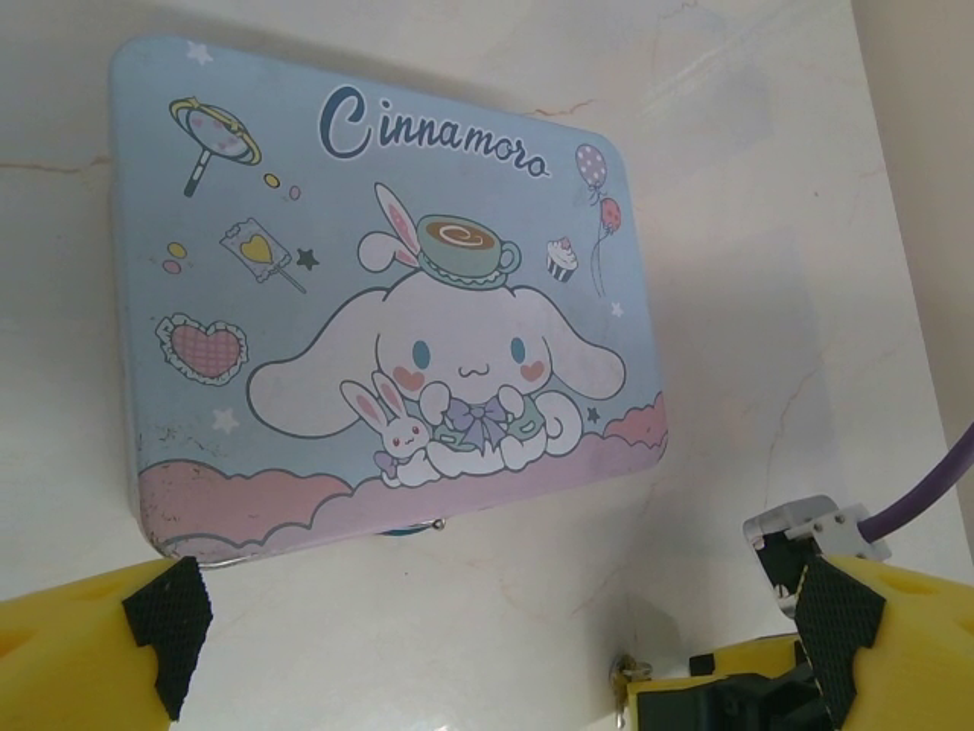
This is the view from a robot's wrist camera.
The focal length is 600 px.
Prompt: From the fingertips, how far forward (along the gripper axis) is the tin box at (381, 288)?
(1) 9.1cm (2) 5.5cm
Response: 1

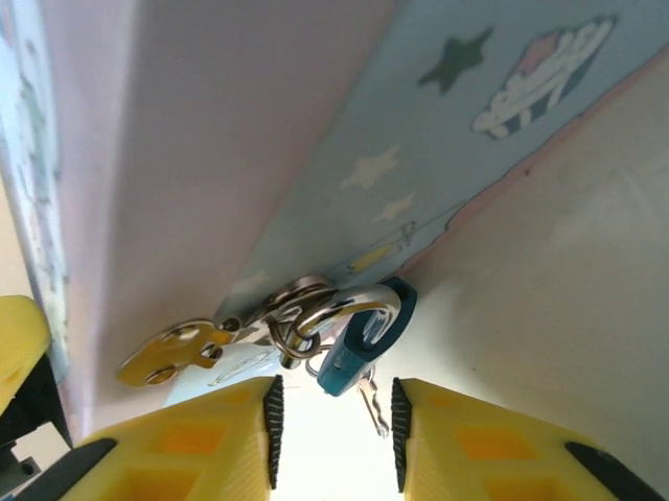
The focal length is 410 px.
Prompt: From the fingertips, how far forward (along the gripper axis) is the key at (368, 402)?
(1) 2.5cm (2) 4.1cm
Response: 1

